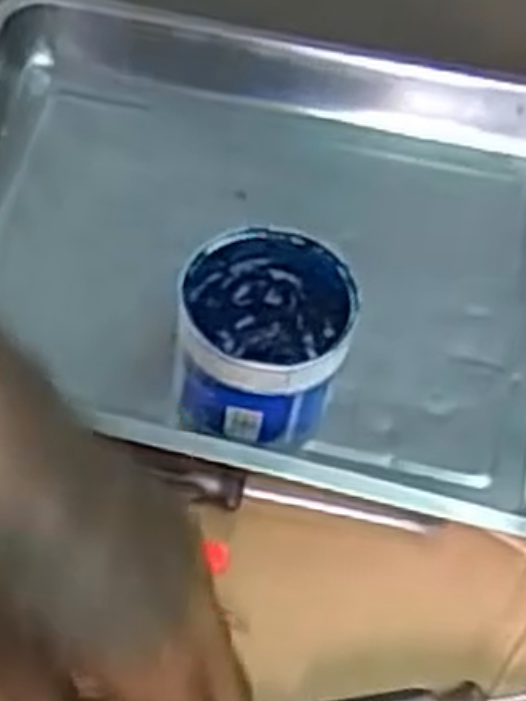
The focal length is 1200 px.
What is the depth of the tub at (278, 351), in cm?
71.5
